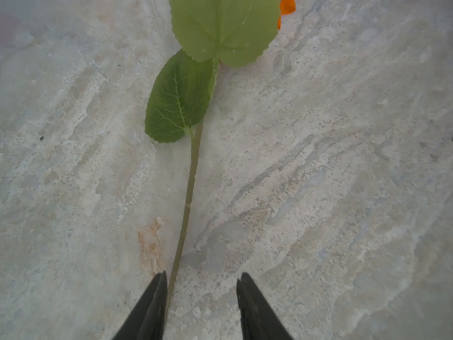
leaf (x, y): 224,29
